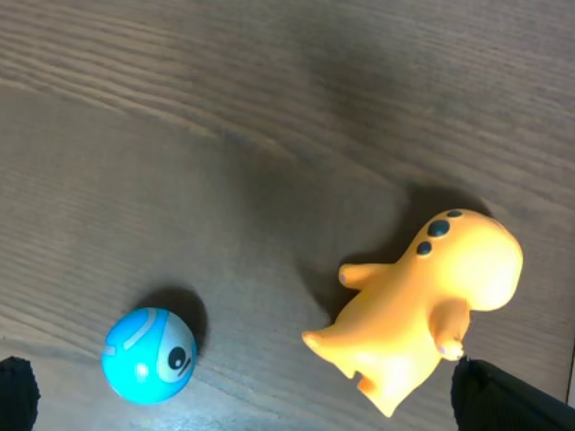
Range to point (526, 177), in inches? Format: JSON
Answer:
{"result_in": 13.9}
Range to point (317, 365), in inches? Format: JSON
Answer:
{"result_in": 12.4}
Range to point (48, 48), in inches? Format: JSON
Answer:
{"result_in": 13.8}
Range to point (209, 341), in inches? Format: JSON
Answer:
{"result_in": 12.3}
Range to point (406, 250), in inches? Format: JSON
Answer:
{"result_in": 11.9}
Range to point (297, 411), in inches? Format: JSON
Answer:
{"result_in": 12.1}
